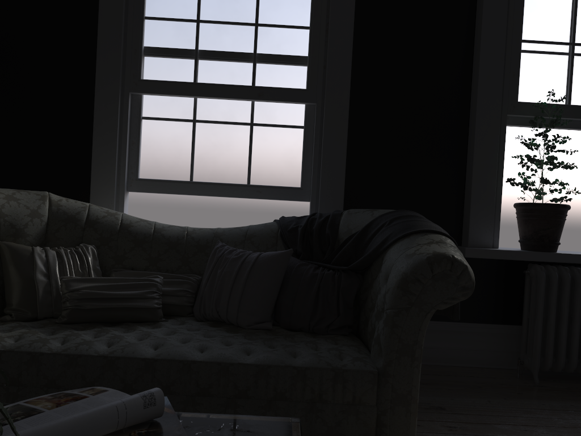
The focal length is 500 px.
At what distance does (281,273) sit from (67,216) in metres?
1.38

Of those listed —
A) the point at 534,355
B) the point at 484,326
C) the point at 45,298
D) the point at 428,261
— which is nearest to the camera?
the point at 428,261

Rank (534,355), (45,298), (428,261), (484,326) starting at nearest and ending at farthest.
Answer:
(428,261) < (45,298) < (534,355) < (484,326)

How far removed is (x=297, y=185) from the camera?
378 centimetres

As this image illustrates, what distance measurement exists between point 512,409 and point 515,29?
265 centimetres

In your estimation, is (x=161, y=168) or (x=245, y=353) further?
(x=161, y=168)

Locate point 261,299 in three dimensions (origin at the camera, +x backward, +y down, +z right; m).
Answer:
(-2.71, 0.38, -0.15)

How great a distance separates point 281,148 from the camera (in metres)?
3.77

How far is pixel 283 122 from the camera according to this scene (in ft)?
12.3

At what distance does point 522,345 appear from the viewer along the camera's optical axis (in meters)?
3.66

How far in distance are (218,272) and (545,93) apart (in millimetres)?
2763

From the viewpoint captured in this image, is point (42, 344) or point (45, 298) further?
point (45, 298)

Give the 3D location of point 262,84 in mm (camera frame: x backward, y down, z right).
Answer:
(-3700, -1053, -202)

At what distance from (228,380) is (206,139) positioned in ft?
6.89

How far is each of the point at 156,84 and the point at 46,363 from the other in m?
2.22

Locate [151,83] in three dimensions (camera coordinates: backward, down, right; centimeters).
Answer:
(-366, -105, -101)

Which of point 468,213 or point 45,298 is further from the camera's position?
point 468,213

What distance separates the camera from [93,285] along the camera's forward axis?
2642mm

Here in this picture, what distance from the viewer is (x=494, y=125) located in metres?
3.67

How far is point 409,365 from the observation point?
215cm

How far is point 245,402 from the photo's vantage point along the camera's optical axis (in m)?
2.17

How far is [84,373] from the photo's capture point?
2.16 m

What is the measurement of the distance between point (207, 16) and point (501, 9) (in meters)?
2.14
